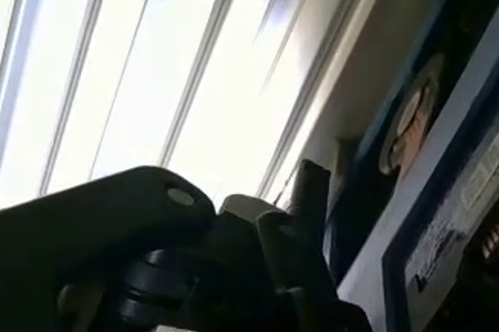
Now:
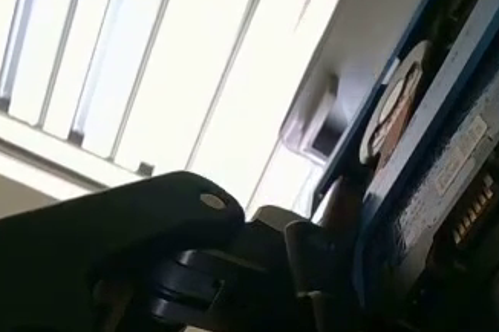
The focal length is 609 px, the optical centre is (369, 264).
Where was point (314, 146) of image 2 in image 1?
hidden
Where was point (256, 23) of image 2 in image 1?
[228, 67]
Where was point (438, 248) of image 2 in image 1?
moved
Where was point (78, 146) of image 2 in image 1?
out of view
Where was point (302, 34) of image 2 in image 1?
[291, 81]
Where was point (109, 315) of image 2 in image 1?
on the gripper
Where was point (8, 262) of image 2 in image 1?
on the gripper
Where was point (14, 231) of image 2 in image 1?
on the gripper
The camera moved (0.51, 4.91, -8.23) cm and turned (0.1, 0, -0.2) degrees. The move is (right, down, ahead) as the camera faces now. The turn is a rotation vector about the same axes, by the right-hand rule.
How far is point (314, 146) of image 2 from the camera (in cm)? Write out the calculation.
Same point in image 1: hidden, so can't triangulate
Estimated depth ≈ 32.9 cm
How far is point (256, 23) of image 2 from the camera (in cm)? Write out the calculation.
Same point in image 1: (228, 67)
Lens distortion: small
With the camera's turn undone = (228, 67) rotated by (-0.1, 0, 0.2) degrees = (229, 68)
Parallax in y = 68 − 23 = 45 px
Pixels from centre = 68 − 264 = -196 px
Depth = (focal length × move down − pixels from centre × move ahead) / parallax = (609 × 4.91 − (-196) × (-8.23)) / 45 = (2990.19 − 1613.08) / 45 = 1377.11 / 45 = 30.6 cm
